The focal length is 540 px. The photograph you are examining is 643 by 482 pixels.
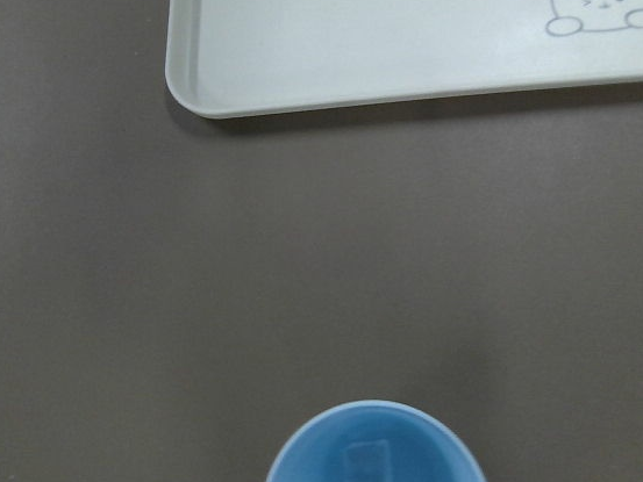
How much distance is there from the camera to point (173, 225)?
30.5cm

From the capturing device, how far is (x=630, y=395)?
0.810 ft

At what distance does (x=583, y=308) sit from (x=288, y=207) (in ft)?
0.519

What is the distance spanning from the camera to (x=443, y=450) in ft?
0.668

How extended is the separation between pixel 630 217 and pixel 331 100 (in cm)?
16.7

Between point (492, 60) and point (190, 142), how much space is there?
0.584 ft

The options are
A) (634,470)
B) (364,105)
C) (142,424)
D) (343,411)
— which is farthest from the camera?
(364,105)

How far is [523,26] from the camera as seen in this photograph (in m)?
0.303

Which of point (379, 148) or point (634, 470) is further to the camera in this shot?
point (379, 148)

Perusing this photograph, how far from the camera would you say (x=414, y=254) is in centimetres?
28.0

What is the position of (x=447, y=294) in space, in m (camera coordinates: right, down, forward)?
(0.064, 0.027, 0.272)

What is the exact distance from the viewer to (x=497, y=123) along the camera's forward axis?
29.1 cm

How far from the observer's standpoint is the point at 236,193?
0.304m

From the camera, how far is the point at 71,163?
1.070 feet

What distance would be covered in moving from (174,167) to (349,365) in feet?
0.498

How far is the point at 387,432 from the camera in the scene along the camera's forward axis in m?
0.239

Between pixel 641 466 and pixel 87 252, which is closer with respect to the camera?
pixel 641 466

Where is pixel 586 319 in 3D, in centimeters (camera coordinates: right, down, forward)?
(12.8, 3.8, 25.8)

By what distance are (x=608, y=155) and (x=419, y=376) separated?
150 millimetres

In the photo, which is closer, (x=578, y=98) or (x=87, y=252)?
(x=578, y=98)

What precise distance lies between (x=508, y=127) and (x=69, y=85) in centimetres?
26.8

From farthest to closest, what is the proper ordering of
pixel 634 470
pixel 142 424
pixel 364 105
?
pixel 364 105 > pixel 142 424 > pixel 634 470

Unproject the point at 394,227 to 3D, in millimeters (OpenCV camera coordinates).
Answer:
(39, -7, 285)
